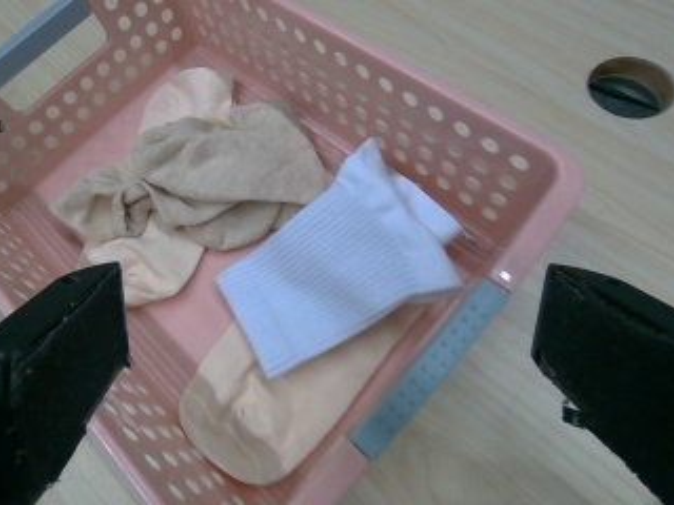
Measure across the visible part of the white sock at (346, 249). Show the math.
True size ≈ 12.3 cm
Edge pixels: (231, 310), (436, 202)
Size in the image = √((436 − 231)² + (310 − 202)²) = 232 px
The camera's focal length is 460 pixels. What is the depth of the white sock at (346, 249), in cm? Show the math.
Depth = focal length × true size / size in the image = 460 × 12.3 / 232 = 24.4 cm
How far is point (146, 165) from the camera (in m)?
0.272
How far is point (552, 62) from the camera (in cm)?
30.4
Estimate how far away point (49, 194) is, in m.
0.325
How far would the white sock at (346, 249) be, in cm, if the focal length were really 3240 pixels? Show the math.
Depth = focal length × true size / size in the image = 3240 × 12.3 / 232 = 171.8 cm
